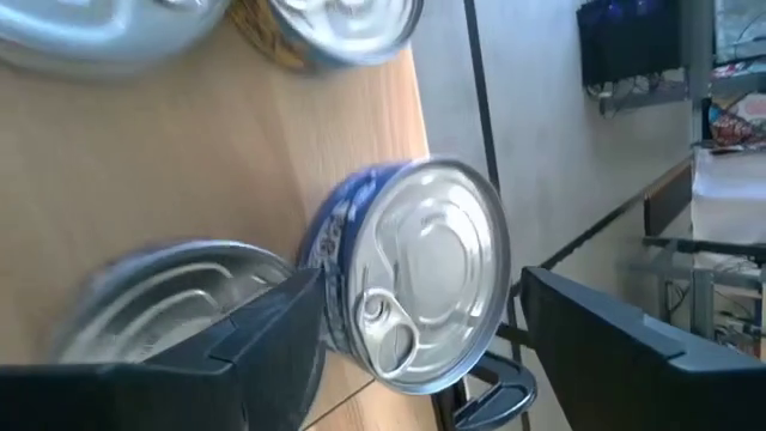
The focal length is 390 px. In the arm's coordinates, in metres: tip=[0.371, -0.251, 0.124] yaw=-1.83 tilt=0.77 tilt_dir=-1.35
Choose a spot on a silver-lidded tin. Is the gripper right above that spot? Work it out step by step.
Silver-lidded tin: at (408, 243)
Where the gripper would land: (370, 270)
Gap right in the image ≈ 0.017 m
Gap up in the image ≈ 0.008 m
Image right, in the arm's axes = (cos(yaw), sin(yaw)) = (cos(-1.83), sin(-1.83)) = (-0.256, -0.967)
Image up, in the arm's axes = (-sin(yaw), cos(yaw)) = (0.967, -0.256)
Move = gap right × image right + gap up × image up = 0.017 × (-0.256, -0.967) + 0.008 × (0.967, -0.256) = (0.003, -0.018) m
New position = tip + move = (0.371, -0.251) + (0.003, -0.018) = (0.374, -0.269) m
Distance to move = √(0.003² + (-0.018)²) = 0.018 m
Lined up (within 0.02 m)? 0.018 < 0.02, so yes
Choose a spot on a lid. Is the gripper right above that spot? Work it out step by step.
Lid: at (171, 289)
Where the gripper would land: (370, 270)
Gap right in the image ≈ -0.048 m
Gap up in the image ≈ -0.010 m
Image right, in the arm's axes = (cos(yaw), sin(yaw)) = (cos(-1.83), sin(-1.83)) = (-0.256, -0.967)
Image up, in the arm's axes = (-sin(yaw), cos(yaw)) = (0.967, -0.256)
Move = gap right × image right + gap up × image up = -0.048 × (-0.256, -0.967) + (-0.010) × (0.967, -0.256) = (0.003, 0.049) m
New position = tip + move = (0.371, -0.251) + (0.003, 0.049) = (0.374, -0.202) m
Distance to move = √(0.003² + 0.049²) = 0.049 m
Lined up (within 0.02 m)? 0.049 ≥ 0.02, so no
